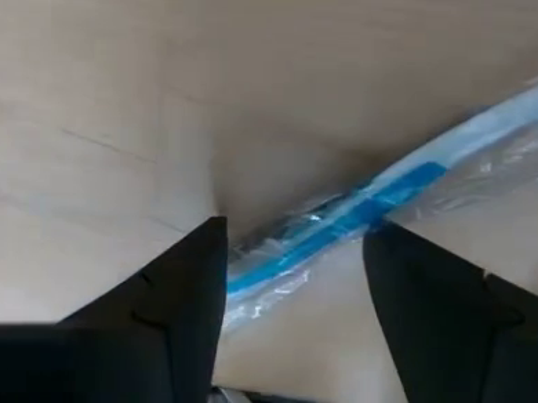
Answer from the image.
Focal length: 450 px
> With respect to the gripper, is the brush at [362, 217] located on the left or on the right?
In the photo, the brush at [362, 217] is found to the right of the gripper.
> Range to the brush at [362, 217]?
The brush at [362, 217] sits 11cm from the camera.
